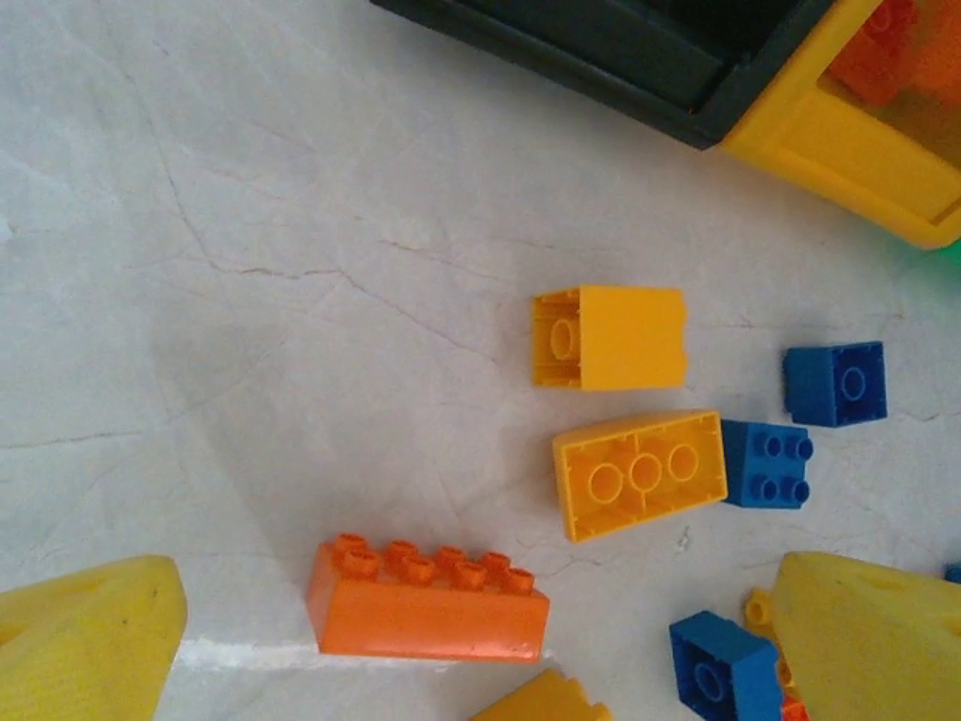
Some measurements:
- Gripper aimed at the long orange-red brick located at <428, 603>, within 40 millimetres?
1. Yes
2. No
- 2.
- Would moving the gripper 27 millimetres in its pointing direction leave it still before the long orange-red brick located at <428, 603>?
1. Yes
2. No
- 1.
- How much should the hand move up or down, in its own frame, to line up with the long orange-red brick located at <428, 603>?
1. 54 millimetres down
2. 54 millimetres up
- 1.
